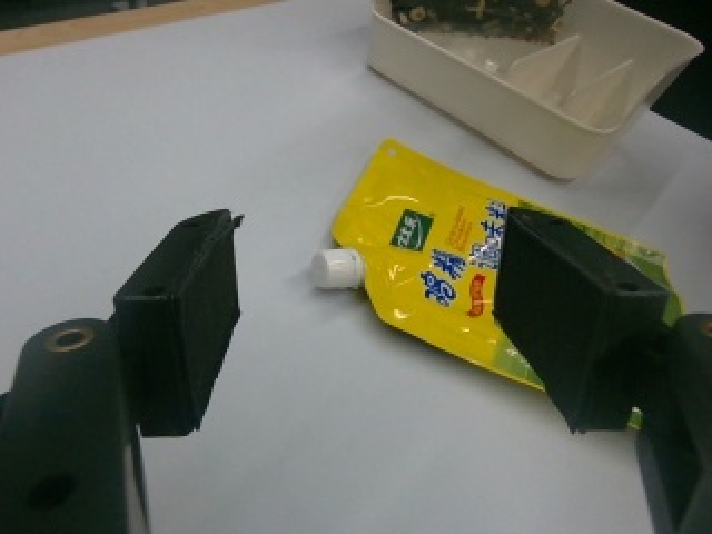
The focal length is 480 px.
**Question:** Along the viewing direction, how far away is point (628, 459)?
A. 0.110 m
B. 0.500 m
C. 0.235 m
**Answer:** C

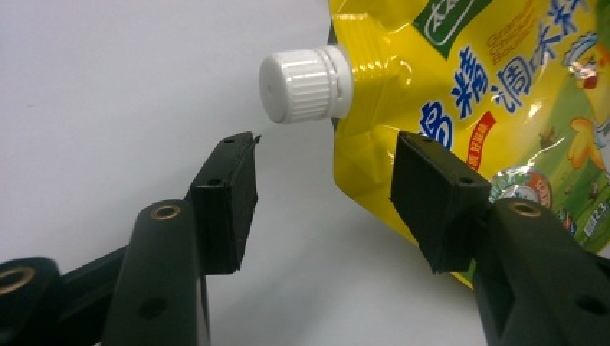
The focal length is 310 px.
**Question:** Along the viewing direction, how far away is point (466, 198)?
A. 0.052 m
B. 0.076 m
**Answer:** B

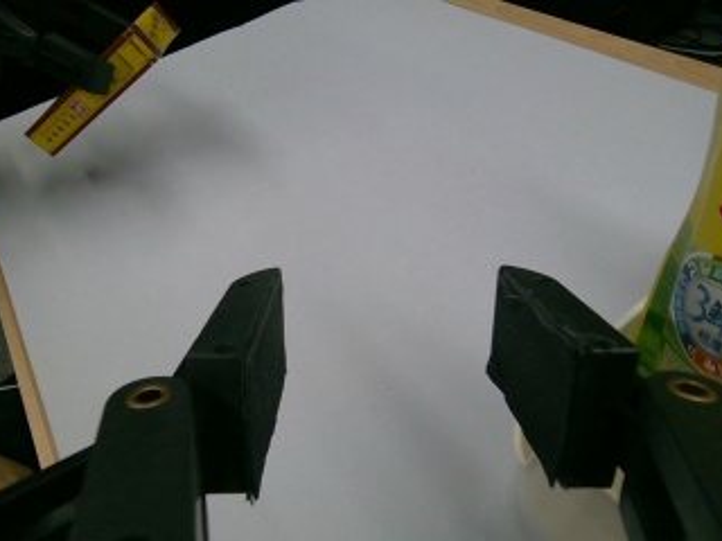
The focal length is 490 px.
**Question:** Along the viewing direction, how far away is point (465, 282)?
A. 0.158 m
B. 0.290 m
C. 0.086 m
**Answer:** B

